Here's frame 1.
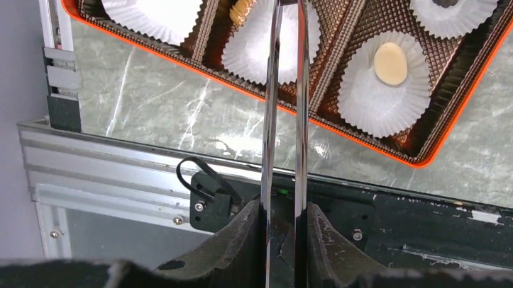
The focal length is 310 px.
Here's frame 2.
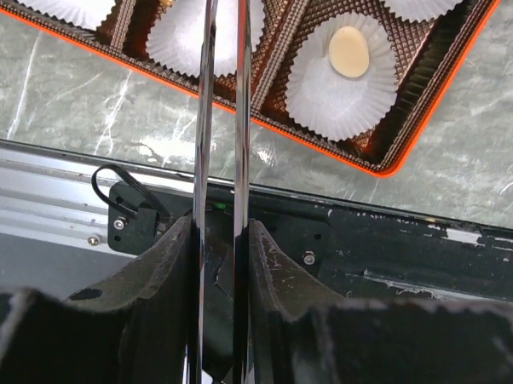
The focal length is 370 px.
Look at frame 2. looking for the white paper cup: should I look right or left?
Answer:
Right.
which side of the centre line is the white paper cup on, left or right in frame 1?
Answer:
Right.
